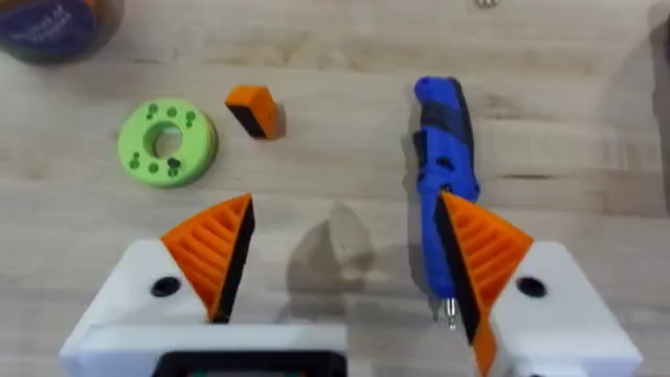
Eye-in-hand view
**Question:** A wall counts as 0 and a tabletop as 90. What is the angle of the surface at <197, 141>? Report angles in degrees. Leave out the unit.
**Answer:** 88

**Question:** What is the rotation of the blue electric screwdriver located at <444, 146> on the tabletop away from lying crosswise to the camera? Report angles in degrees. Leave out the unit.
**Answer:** 90

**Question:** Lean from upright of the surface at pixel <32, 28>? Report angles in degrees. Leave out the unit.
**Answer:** 7

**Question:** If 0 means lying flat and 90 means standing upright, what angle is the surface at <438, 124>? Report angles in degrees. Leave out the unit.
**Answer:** 17

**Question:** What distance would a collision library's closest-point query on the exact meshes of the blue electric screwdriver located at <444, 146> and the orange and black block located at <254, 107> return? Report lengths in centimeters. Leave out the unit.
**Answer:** 13.0

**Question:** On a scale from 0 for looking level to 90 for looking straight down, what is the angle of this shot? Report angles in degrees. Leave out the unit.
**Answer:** 78

